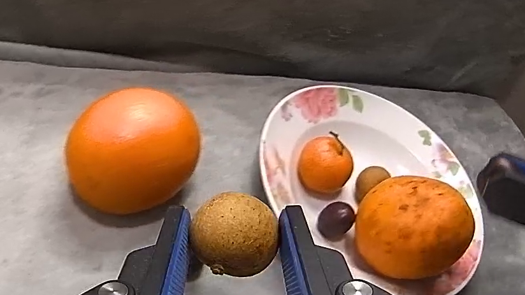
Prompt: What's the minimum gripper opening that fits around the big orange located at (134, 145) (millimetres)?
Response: Close to 72 mm.

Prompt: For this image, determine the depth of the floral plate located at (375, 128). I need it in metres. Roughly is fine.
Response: Somewhere near 0.31 m.

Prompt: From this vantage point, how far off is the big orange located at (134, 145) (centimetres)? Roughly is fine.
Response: 18 cm from the camera.

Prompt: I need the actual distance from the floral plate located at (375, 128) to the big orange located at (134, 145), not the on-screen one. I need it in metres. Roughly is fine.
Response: Approximately 0.20 m.

